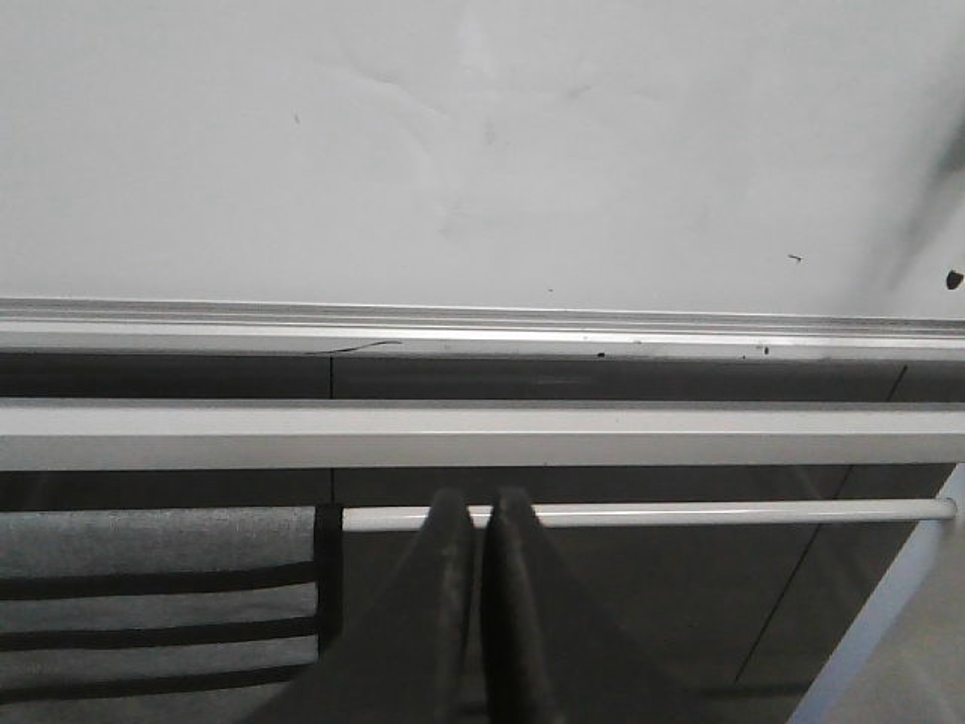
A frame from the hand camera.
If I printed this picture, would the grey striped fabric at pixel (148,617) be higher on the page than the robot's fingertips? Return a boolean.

false

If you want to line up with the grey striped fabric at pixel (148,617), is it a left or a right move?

left

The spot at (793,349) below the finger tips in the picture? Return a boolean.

false

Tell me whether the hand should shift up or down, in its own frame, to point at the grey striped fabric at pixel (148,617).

down

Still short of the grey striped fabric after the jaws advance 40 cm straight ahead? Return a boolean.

false

